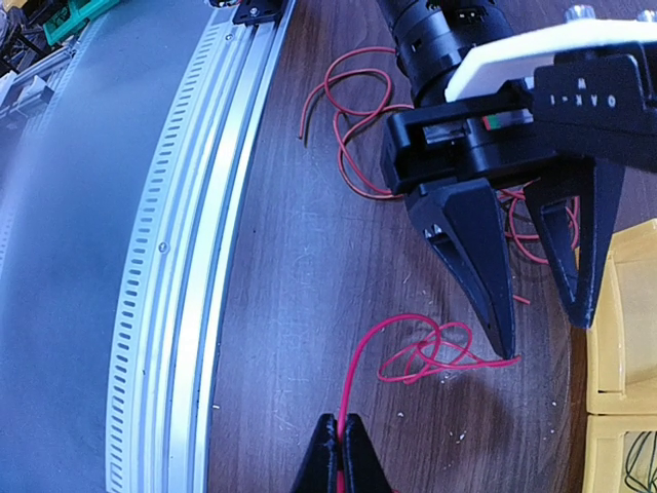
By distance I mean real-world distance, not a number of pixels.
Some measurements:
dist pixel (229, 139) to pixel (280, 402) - 0.250 m
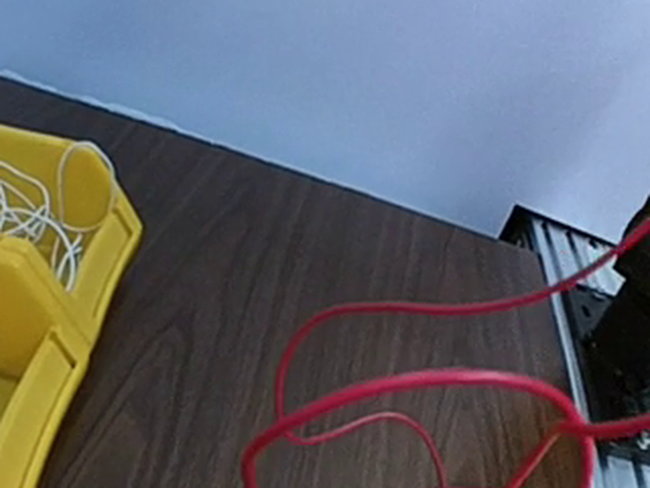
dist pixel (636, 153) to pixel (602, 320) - 0.226 m
